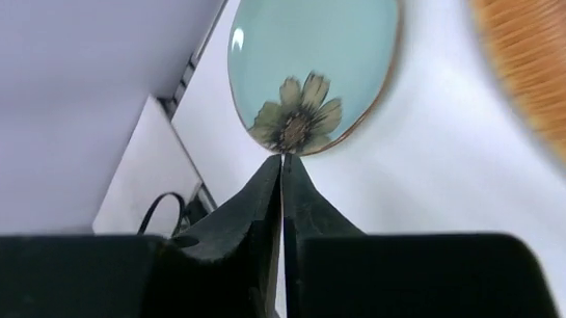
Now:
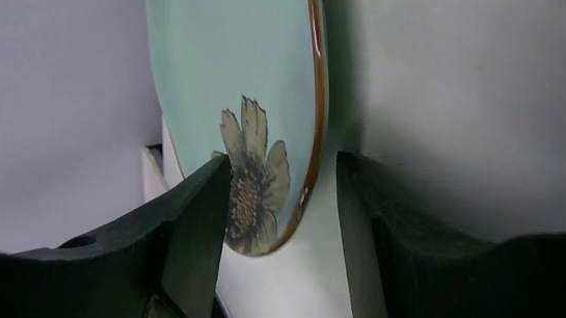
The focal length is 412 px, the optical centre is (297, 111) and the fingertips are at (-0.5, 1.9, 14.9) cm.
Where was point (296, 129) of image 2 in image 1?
[356, 94]
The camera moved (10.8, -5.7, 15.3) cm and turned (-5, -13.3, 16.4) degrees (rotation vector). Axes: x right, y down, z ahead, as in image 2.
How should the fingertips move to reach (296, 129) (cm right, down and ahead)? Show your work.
Match in image 1: (356, 94)
Lens distortion: small
Without the rotation = (356, 94) rotated by (5, 13.3, -16.4) degrees = (445, 24)
Disparity in x = 445 - 296 = 149 px
Pixels from centre = 445 - 297 = 148 px
Depth = (focal length · move right - pixels from centre · move ahead) / disparity = (412 · 10.8 - 148 · 15.3) / 149 = (4449.6 - 2264.4) / 149 = 2185.2 / 149 = 14.7 cm
Right of the camera = (x - centre x) · depth / focal length = (296 - 297) · 14.7 / 412 = 0.0 cm
Down from the camera = (y - centre y) · depth / focal length = (129 - 111) · 14.7 / 412 = 0.6 cm
Offset = (right, down, depth) - fingertips = (0.0, 0.6, 14.7) - (-0.5, 1.9, 14.9) = (0.5, -1.3, -0.2) cm
Between the fingers? maybe
